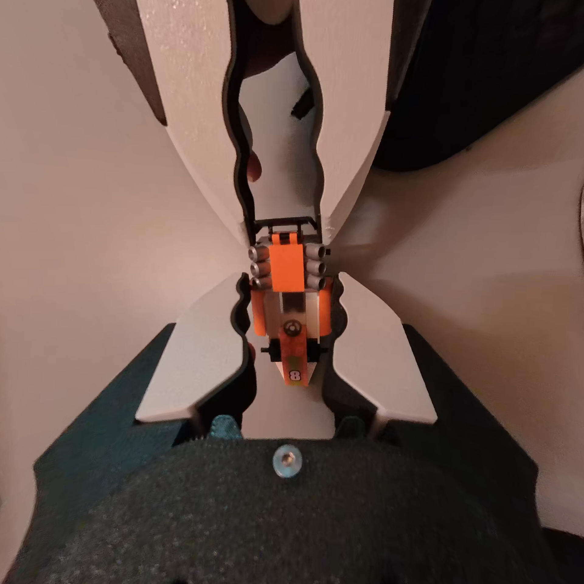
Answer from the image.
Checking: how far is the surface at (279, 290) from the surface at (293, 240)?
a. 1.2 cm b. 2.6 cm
b. 2.6 cm
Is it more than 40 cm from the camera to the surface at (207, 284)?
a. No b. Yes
a. No
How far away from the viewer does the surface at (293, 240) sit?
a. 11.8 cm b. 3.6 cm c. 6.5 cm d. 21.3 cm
a. 11.8 cm
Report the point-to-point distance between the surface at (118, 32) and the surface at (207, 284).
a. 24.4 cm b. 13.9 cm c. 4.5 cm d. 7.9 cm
b. 13.9 cm
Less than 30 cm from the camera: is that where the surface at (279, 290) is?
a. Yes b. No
a. Yes
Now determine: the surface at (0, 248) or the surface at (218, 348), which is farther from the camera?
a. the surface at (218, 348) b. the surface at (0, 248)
b. the surface at (0, 248)
